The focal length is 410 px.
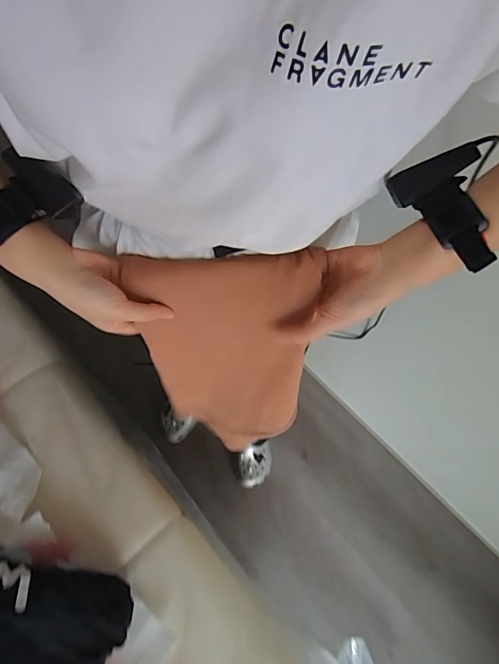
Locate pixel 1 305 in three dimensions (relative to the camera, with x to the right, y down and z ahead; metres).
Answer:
(-0.584, -0.062, 0.927)

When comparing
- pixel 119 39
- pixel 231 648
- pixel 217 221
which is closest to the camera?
pixel 119 39

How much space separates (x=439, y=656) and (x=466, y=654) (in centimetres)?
6.8

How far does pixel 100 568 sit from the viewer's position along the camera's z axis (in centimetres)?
67.8

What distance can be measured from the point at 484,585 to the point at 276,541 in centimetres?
55.4

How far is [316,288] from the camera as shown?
40.7 cm

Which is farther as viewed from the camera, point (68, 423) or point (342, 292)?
point (68, 423)

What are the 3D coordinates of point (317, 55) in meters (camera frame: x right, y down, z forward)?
(0.029, -0.120, 0.179)

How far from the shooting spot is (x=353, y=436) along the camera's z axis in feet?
4.213

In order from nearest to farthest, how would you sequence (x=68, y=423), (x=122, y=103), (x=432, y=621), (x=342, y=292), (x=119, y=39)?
(x=119, y=39)
(x=122, y=103)
(x=342, y=292)
(x=68, y=423)
(x=432, y=621)

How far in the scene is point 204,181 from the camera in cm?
28.1

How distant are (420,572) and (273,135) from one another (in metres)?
1.273

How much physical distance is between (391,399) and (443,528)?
1.231 ft

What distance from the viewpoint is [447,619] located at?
43.65 inches

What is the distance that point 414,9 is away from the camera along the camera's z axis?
6.45 inches

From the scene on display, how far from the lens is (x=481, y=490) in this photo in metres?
1.054

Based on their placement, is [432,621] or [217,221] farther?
[432,621]

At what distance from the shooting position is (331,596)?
3.599 feet

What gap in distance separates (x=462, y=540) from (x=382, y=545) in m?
0.213

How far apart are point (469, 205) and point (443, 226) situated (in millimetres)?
23

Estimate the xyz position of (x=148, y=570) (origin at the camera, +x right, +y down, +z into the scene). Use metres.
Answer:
(-0.175, 0.409, 0.696)

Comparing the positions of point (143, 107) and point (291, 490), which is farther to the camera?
point (291, 490)

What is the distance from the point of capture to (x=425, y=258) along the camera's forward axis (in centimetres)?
36.2
